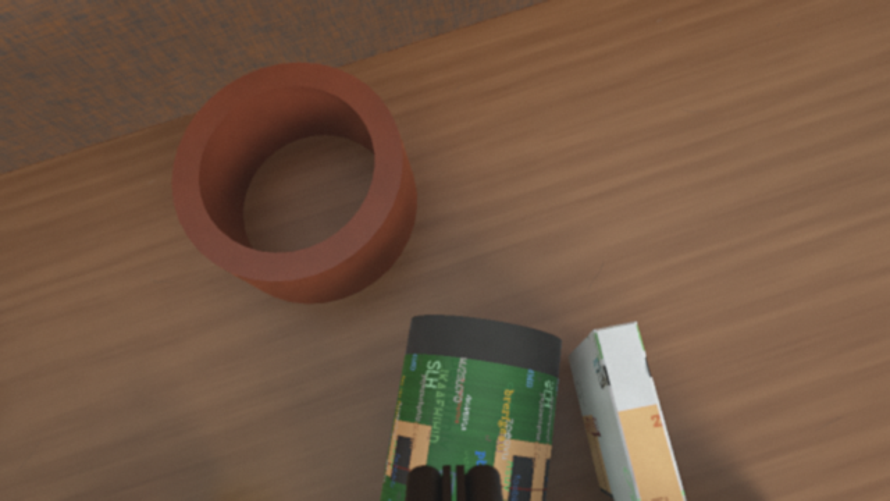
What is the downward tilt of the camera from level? ~73 deg
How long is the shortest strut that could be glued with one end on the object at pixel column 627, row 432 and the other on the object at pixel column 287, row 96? ~9cm
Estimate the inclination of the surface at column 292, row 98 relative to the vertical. ~0 deg
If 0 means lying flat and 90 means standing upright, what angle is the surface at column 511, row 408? ~26 deg
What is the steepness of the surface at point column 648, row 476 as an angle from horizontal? ~0 deg
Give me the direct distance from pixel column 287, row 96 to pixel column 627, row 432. ~20cm
